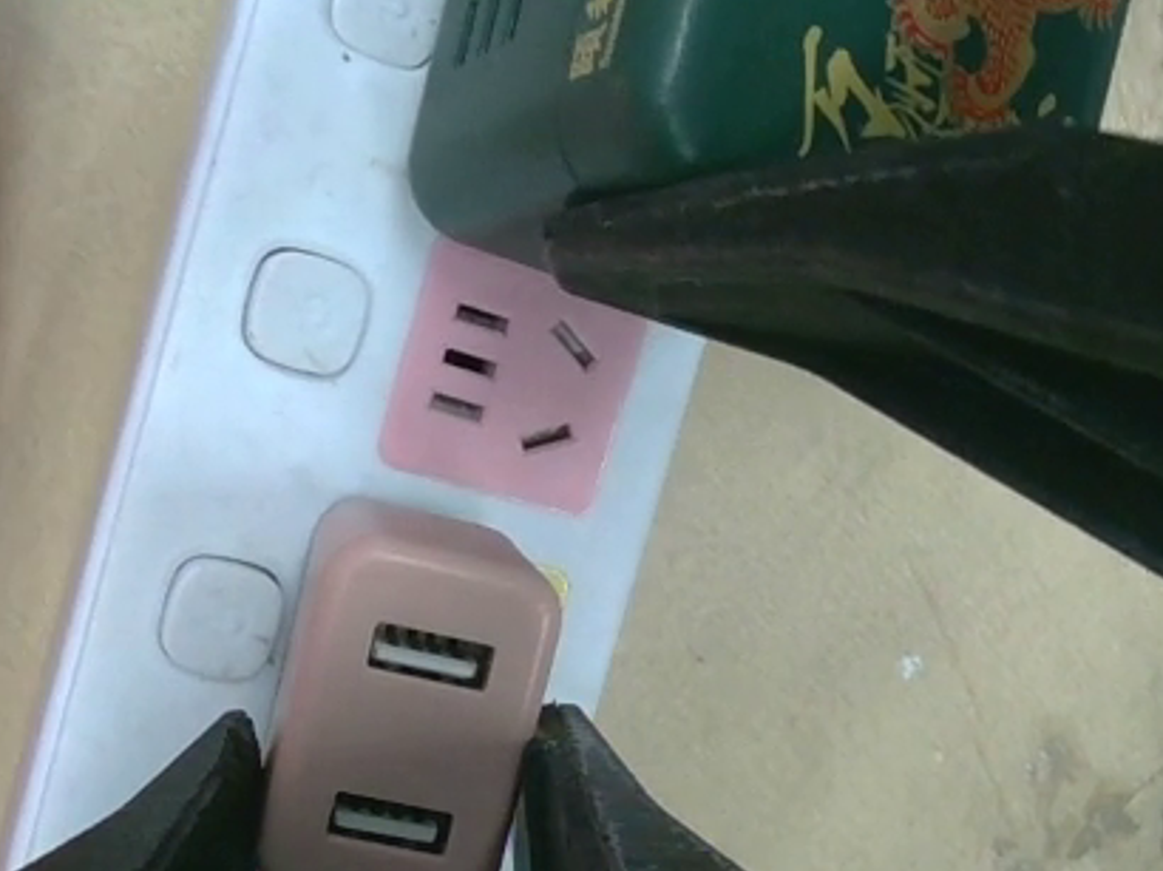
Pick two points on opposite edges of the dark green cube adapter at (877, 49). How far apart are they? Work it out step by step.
Real span ≈ 7.4 cm
Edge pixels: (441, 49), (1113, 49)
Span in the image = 1113 - 441 = 672 px
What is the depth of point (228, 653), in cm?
16.2
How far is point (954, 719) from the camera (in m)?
0.247
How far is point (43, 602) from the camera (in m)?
0.183
